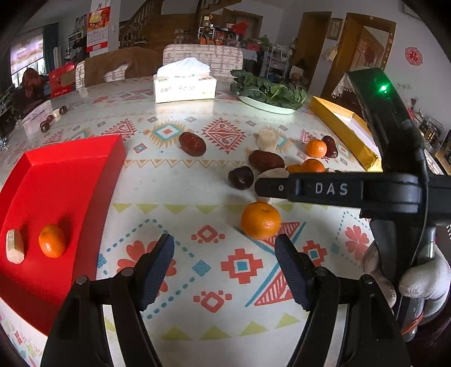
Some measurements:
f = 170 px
To tow the yellow box located at [324, 108] closer to the centre of the photo, which side of it should the rope be tied to, right or left?
Answer:
left
To keep the part of the yellow box located at [324, 108] in view, which half of the photo should you cover, the right or left?
Answer:
left
